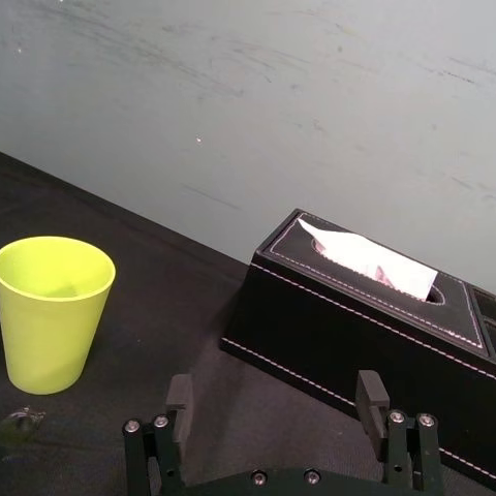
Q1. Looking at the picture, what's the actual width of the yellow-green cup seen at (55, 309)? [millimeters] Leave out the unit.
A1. 55

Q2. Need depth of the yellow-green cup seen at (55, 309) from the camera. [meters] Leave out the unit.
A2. 0.207

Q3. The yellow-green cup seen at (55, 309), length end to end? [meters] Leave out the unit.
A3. 0.095

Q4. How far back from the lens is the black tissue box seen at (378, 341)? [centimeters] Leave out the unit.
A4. 28.5

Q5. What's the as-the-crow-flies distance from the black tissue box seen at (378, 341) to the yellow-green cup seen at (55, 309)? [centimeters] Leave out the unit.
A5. 20.8

